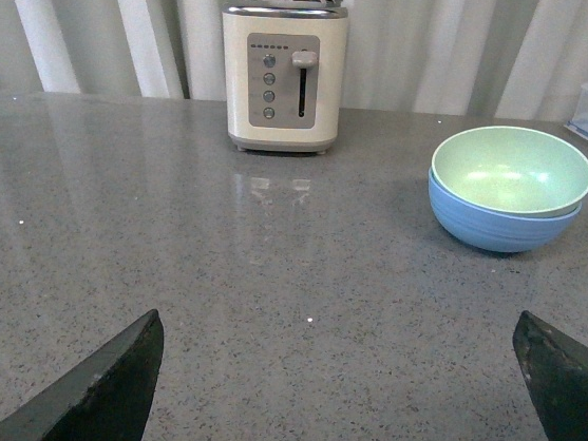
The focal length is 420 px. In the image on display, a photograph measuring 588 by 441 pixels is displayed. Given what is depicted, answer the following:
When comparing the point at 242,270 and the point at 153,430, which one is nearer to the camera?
the point at 153,430

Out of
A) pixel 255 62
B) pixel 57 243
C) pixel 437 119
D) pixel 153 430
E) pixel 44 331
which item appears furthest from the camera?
pixel 437 119

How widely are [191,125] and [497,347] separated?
1.870 ft

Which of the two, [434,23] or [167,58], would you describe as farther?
[167,58]

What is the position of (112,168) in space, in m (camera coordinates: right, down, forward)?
(-0.231, -0.066, 0.537)

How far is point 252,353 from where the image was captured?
0.279 metres

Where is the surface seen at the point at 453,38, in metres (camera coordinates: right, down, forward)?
(0.267, -0.304, 0.711)

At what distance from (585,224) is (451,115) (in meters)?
0.401

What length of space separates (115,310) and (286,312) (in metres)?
0.127

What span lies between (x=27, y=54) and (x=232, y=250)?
714 mm

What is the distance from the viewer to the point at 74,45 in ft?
2.577

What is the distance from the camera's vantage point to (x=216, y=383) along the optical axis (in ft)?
0.842

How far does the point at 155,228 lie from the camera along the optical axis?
1.360 ft

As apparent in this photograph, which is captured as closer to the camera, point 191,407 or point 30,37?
point 191,407

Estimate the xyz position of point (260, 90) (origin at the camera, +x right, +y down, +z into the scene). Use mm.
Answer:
(-41, -159, 522)

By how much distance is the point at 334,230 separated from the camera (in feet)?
1.381

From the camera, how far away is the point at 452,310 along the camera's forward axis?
322 mm

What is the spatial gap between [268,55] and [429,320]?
13.93 inches

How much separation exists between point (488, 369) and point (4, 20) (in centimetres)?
95.7

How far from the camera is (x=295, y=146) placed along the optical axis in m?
0.559

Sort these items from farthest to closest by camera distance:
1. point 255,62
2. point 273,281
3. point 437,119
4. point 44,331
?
point 437,119 → point 255,62 → point 273,281 → point 44,331

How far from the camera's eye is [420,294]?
338 millimetres

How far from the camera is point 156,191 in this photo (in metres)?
0.484
